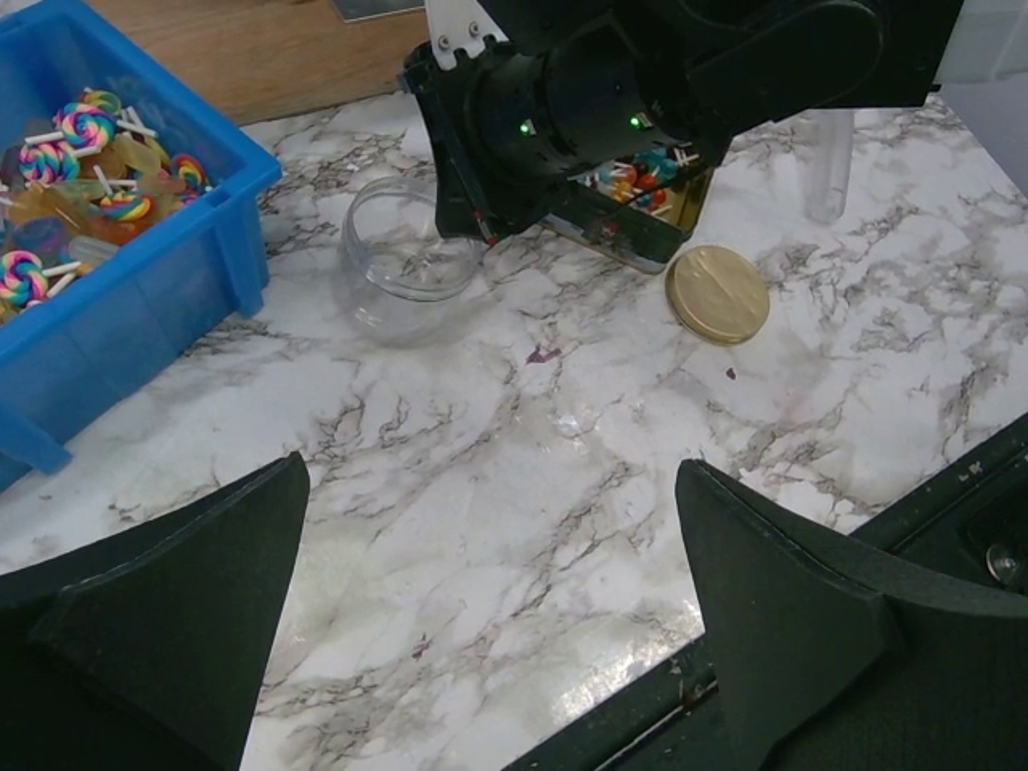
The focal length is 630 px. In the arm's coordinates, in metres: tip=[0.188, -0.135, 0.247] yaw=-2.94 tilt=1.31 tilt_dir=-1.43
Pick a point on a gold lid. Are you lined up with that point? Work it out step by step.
Gold lid: pixel (718, 296)
Where the gripper would land if it went straight down: (412, 593)
Offset right in the image ≈ 0.216 m
Offset up in the image ≈ 0.223 m
Image right, in the arm's axes = (cos(yaw), sin(yaw)) = (cos(-2.94), sin(-2.94)) = (-0.980, -0.200)
Image up, in the arm's axes = (-sin(yaw), cos(yaw)) = (0.200, -0.980)
Move = offset right · image right + offset up · image up = 0.216 · (-0.980, -0.200) + 0.223 · (0.200, -0.980) = (-0.167, -0.262) m
Goal = tip + move = (0.188, -0.135) + (-0.167, -0.262) = (0.021, -0.397) m
Length of the move = √((-0.167)² + (-0.262)²) = 0.311 m
Lined up (within 0.02 m)? 0.311 ≥ 0.02, so no
